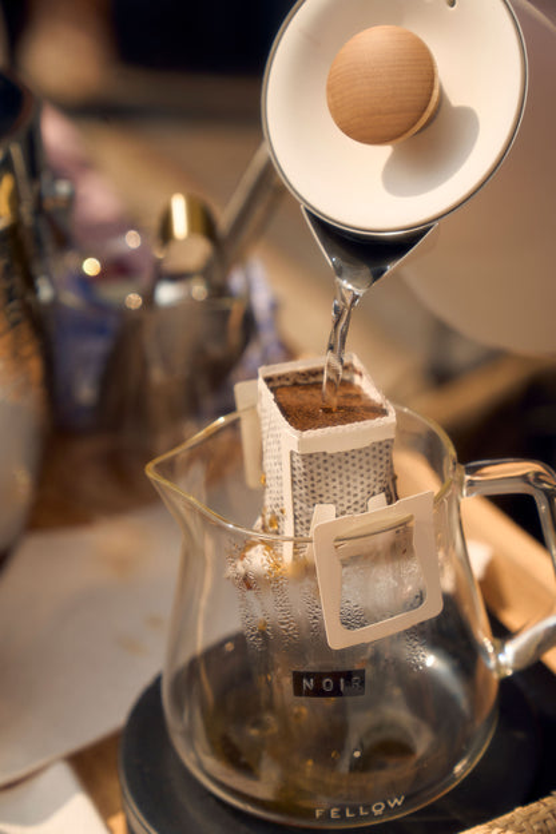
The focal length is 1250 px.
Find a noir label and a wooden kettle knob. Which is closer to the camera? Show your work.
Noir label: pixel (329, 684), depth ≈ 45.4 cm
Wooden kettle knob: pixel (382, 86), depth ≈ 39.9 cm
Compare the depths: 39.9 < 45.4
Closer: wooden kettle knob
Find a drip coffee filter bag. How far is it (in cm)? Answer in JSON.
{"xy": [332, 504], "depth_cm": 44.1}
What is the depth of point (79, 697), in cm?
59.8
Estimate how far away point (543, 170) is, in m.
0.485
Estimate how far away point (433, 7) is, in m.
0.418
